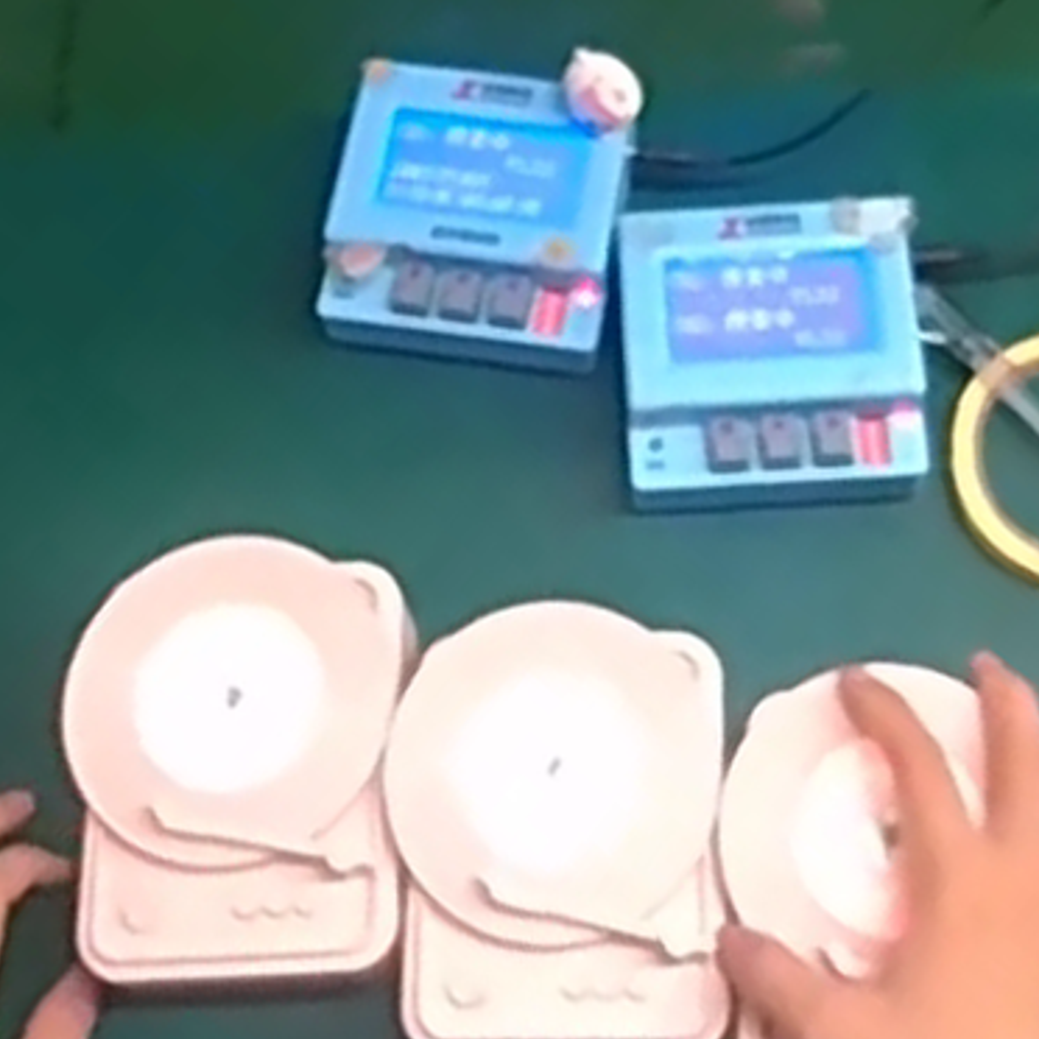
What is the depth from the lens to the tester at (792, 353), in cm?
65.7
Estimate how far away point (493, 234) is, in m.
0.66
